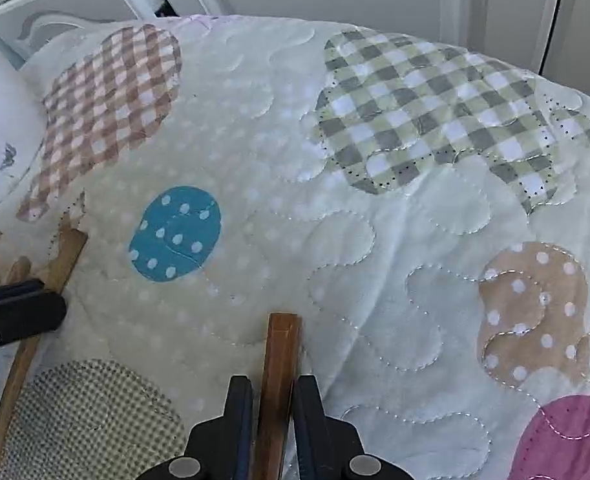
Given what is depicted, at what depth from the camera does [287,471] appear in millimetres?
112

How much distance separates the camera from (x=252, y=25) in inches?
7.80

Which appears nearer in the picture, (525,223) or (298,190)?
(525,223)

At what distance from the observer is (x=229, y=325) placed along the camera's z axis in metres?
0.136

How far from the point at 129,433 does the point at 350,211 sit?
0.384ft

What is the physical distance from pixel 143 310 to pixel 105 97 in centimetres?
14.1

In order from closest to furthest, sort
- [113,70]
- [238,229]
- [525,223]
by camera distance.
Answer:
[525,223] < [238,229] < [113,70]

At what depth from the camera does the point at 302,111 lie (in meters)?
0.164

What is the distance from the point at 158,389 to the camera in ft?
0.436

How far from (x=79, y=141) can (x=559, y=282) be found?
24.0cm

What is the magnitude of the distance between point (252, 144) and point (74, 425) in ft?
0.462

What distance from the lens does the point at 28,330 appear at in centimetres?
13.6

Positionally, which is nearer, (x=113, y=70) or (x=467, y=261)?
(x=467, y=261)

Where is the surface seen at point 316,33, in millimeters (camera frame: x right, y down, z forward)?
(13, -105, 182)

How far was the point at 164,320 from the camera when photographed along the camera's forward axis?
0.469 feet

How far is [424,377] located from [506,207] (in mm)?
66

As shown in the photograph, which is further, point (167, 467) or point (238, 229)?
point (238, 229)

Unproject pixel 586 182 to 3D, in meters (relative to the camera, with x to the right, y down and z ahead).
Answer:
(0.112, -0.026, 0.123)

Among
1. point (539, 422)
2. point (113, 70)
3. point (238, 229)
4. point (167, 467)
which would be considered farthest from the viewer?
point (113, 70)

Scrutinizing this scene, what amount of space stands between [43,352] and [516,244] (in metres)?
0.201

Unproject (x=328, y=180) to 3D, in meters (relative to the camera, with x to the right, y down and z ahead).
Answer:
(0.013, -0.022, 0.149)

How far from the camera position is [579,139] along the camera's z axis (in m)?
0.129

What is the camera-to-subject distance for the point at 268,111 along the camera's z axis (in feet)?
0.554
